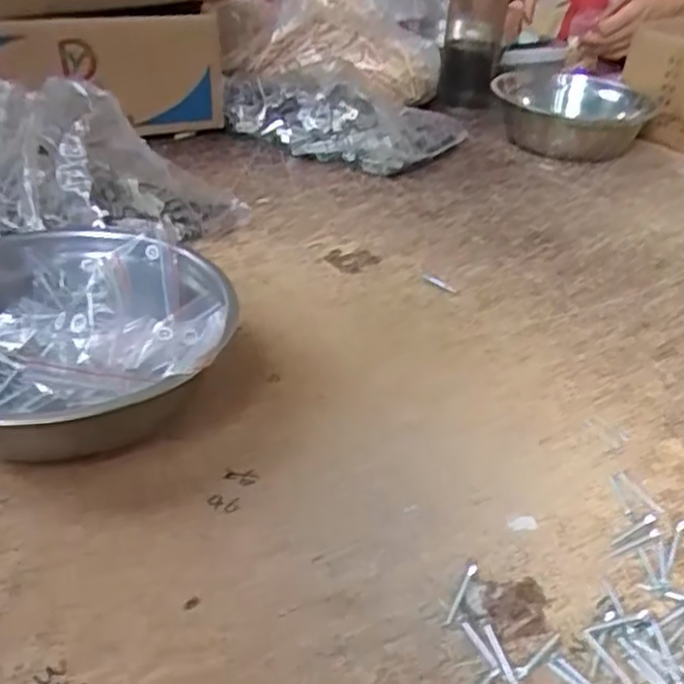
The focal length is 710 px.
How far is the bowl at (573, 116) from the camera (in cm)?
93.1
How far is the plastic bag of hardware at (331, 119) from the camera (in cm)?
85.6
